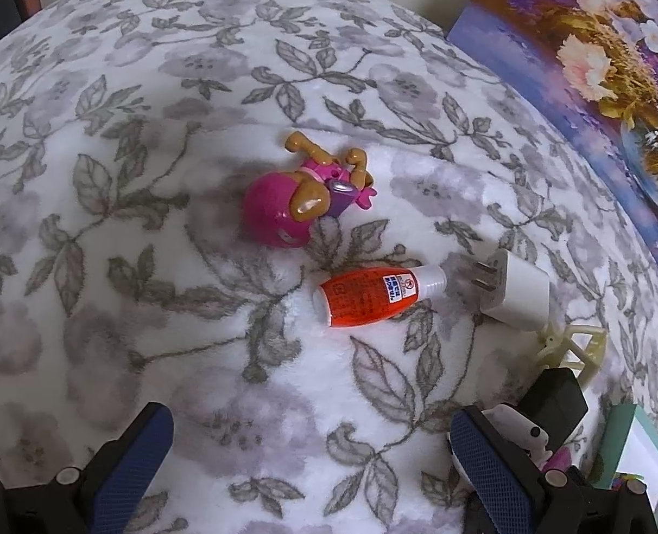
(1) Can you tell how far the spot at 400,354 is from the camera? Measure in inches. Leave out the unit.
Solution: 6.9
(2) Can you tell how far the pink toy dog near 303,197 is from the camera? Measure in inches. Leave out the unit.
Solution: 6.0
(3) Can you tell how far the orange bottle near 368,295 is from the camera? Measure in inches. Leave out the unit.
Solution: 6.4
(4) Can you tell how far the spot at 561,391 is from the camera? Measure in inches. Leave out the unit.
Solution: 6.5
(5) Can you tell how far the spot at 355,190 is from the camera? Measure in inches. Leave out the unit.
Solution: 6.9
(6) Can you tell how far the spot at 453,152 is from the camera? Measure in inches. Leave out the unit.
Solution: 9.5
